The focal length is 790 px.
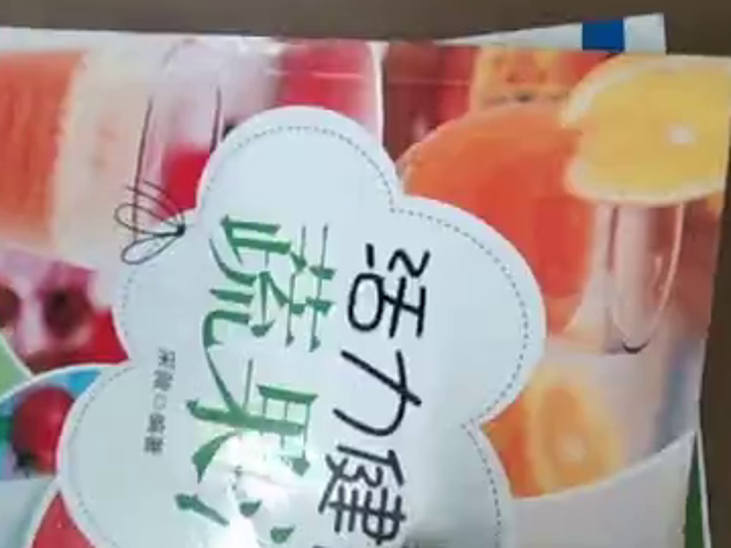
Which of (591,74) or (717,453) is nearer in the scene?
(591,74)

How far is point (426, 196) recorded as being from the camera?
171 millimetres

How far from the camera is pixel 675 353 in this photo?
0.154m

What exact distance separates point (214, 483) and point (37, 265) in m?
0.068

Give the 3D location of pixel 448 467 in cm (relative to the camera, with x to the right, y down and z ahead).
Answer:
(1.7, 4.0, 16.0)

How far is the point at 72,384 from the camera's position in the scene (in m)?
0.186

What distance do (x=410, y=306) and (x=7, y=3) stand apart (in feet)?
0.661

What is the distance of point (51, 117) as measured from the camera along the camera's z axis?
200mm

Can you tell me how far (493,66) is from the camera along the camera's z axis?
0.172 meters

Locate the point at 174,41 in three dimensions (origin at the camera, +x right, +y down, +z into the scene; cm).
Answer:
(-4.4, -5.4, 19.4)

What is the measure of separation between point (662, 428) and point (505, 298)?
0.136ft

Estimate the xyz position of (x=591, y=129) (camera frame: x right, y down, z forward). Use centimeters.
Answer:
(4.8, -3.1, 16.4)

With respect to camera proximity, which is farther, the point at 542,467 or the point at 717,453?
the point at 717,453

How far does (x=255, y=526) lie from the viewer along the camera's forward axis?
169 millimetres

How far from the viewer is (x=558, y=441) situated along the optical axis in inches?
6.14

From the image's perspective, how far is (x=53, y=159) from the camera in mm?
198

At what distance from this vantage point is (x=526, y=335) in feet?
0.527

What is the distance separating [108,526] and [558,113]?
13.3 cm

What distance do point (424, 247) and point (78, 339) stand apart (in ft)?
0.271

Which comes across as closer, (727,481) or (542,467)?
(542,467)

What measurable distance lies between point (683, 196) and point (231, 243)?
0.323 feet
